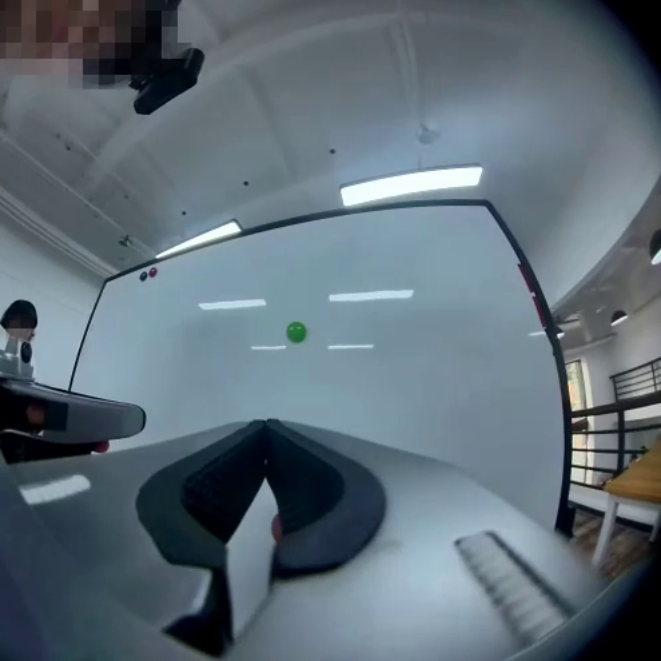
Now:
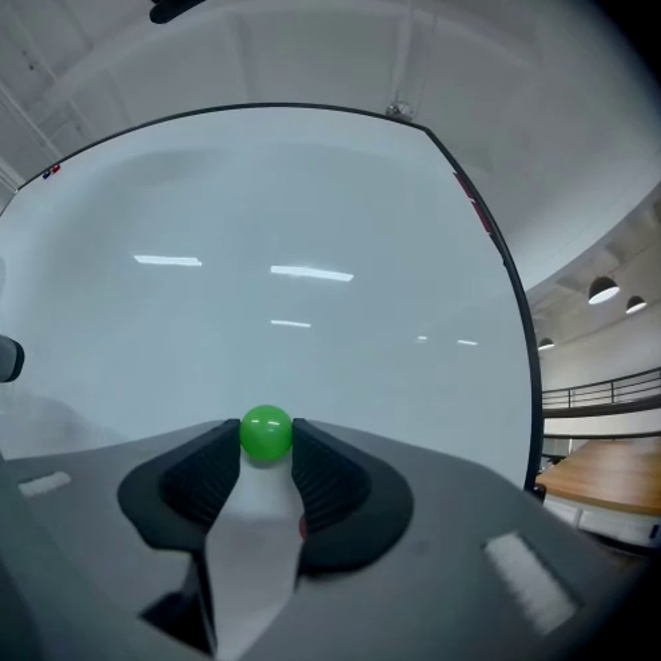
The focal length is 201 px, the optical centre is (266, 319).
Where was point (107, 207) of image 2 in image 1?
[257, 343]
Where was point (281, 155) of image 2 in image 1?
[393, 289]
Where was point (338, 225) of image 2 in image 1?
[446, 360]
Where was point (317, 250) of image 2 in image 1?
[436, 385]
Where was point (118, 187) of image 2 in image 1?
[257, 321]
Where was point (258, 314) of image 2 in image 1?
[408, 434]
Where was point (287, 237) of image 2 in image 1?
[417, 377]
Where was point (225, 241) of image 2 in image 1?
[377, 385]
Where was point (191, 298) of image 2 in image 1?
[365, 429]
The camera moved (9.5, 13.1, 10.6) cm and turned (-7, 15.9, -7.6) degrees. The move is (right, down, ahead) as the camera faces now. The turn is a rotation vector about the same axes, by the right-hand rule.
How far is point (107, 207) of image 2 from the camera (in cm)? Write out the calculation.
In image 1: (257, 343)
Lens distortion: too large to triangulate
Depth ≈ 19.3 cm
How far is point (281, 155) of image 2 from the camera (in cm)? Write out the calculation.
In image 1: (393, 289)
Lens distortion: too large to triangulate
Depth ≈ 19.5 cm
